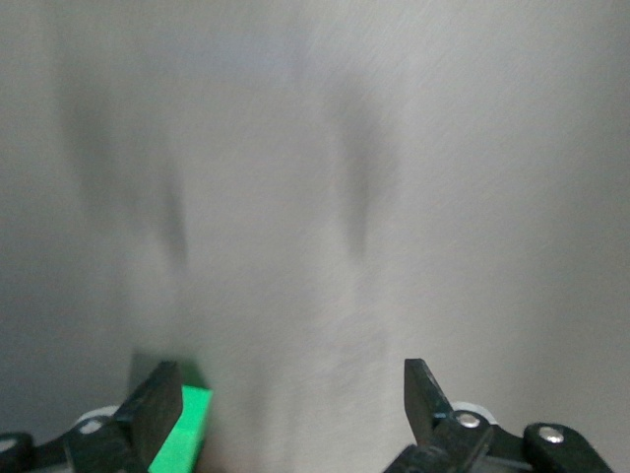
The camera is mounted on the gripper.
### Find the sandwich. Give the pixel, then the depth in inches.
I can't tell, because I don't see any sandwich.

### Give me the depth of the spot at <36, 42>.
The image puts the spot at <36, 42> at a depth of 6.8 inches.

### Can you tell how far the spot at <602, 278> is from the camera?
The distance between the camera and the spot at <602, 278> comes out to 8.4 inches.

